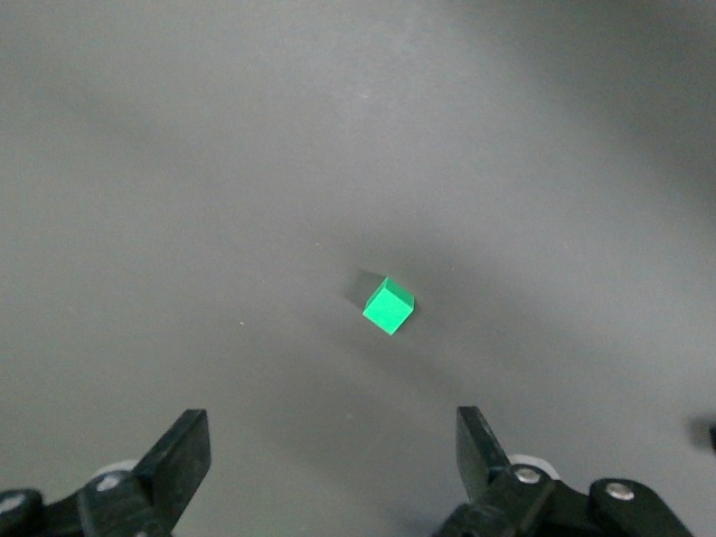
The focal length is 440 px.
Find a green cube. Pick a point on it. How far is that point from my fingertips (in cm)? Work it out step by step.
Where the fingertips would meet: at (334, 437), depth ≈ 16.4 cm
Green cube: at (392, 304), depth ≈ 40.9 cm
Forward = object depth - fingertip depth = 40.9 - 16.4 = 24.5 cm
Right of the fingertips ≈ 3.9 cm
Down from the fingertips ≈ -3.3 cm
Straight-line distance = √(forward² + right² + down²) = √(24.5² + 3.9² + (-3.3)²) = 25.0 cm
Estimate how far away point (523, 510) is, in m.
0.092
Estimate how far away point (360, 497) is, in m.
0.510
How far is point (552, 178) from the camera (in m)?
0.387
